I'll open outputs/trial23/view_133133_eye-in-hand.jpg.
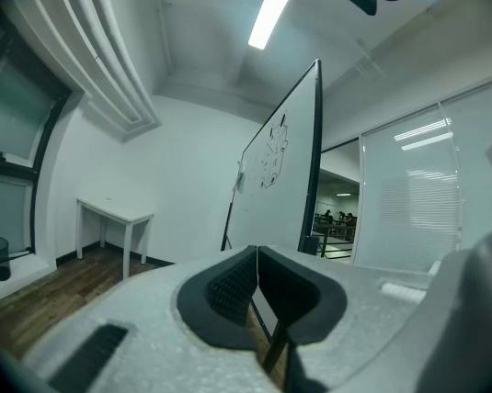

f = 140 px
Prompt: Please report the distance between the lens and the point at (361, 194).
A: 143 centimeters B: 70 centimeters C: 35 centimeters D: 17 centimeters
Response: A: 143 centimeters

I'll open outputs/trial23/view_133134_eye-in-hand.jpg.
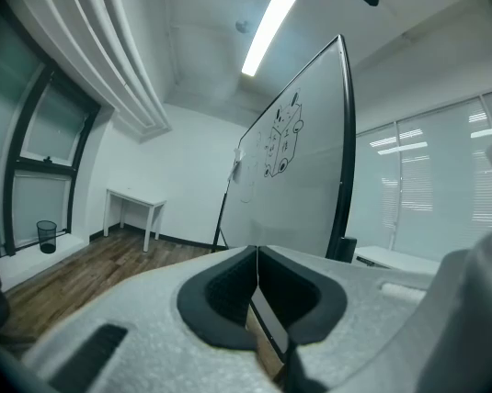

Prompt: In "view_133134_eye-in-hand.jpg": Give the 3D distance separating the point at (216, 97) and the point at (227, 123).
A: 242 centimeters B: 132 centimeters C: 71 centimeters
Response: C: 71 centimeters

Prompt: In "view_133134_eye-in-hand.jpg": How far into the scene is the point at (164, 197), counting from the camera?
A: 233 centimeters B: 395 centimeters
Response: A: 233 centimeters

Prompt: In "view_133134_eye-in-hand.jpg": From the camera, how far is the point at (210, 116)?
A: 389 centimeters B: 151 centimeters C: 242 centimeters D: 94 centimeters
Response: C: 242 centimeters

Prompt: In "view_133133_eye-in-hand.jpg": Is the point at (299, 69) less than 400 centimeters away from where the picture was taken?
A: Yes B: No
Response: A: Yes

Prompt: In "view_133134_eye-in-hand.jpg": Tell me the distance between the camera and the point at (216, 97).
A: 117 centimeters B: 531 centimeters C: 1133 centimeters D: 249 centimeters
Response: D: 249 centimeters

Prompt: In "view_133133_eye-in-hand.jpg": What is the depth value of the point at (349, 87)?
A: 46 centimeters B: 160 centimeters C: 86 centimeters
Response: B: 160 centimeters

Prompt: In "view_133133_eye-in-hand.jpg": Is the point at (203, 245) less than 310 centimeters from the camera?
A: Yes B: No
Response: A: Yes

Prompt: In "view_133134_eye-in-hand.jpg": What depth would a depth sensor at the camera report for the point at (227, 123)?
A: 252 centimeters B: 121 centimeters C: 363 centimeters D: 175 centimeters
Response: A: 252 centimeters

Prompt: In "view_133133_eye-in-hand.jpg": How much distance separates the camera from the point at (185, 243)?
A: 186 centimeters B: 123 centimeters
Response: A: 186 centimeters

